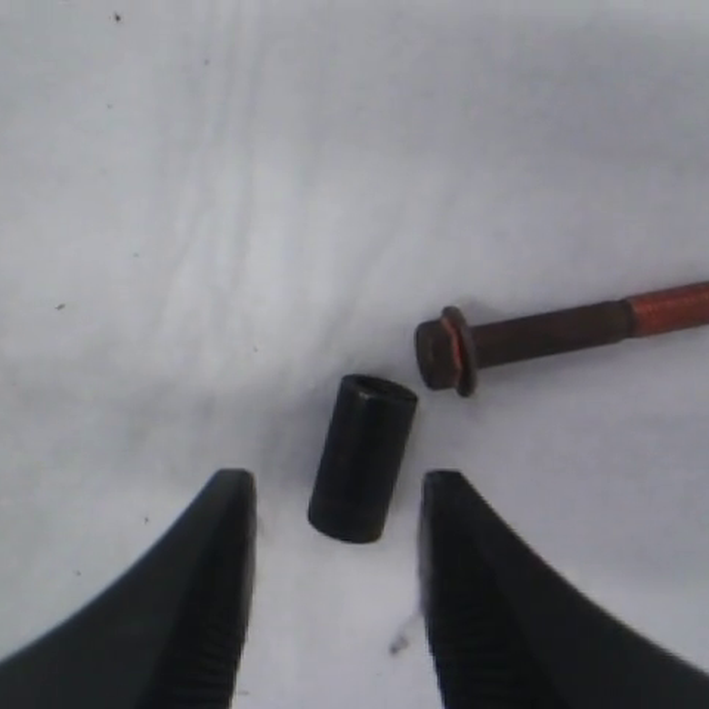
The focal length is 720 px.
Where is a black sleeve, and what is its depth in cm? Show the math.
Location: (365, 460)
Edge pixels: (341, 539), (382, 379)
Size in pixels = √((382 - 341)² + (539 - 379)²) = 165 px
True size ≈ 3.8 cm
Distance from the camera = focal length · true size / size in pixels = 720 · 3.8 / 165 = 16.6 cm
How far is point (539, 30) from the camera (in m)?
0.164
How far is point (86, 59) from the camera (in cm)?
16.0
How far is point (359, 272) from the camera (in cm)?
17.1
